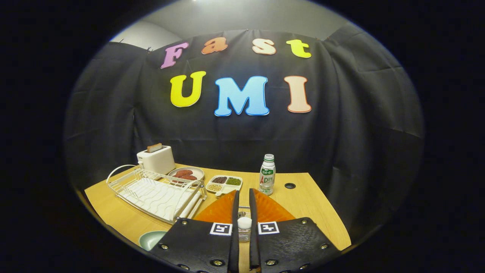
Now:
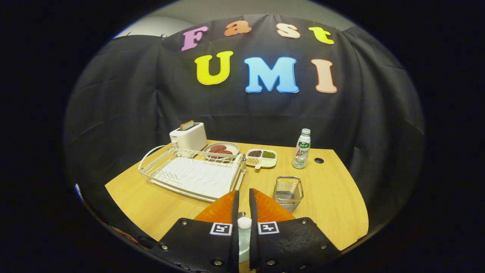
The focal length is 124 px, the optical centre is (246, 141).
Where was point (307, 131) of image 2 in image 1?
[271, 157]
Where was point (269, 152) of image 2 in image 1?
[235, 179]
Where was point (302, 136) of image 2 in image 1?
[265, 163]
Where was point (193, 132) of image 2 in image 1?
[159, 155]
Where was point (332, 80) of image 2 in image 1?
[306, 98]
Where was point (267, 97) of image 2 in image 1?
[236, 120]
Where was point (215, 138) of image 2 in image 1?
[184, 162]
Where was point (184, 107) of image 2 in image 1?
[157, 129]
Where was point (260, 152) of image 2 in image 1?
[226, 178]
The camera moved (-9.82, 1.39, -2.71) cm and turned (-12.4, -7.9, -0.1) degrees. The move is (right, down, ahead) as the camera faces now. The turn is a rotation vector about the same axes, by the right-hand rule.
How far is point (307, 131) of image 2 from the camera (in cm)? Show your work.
Match in image 1: (271, 157)
Lens distortion: too large to triangulate
Depth ≈ 45.9 cm
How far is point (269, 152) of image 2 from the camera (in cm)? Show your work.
Match in image 1: (235, 179)
Lens distortion: too large to triangulate
Depth ≈ 65.5 cm
